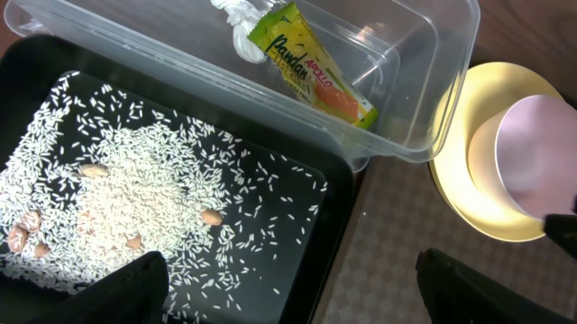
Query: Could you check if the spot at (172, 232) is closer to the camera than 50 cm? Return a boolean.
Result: True
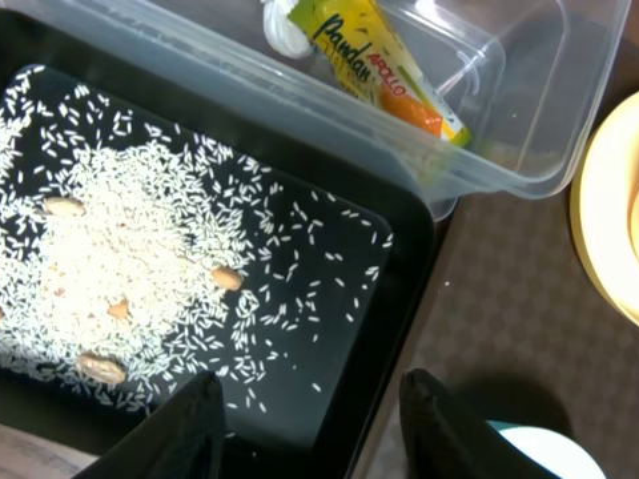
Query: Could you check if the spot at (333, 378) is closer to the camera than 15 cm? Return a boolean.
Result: False
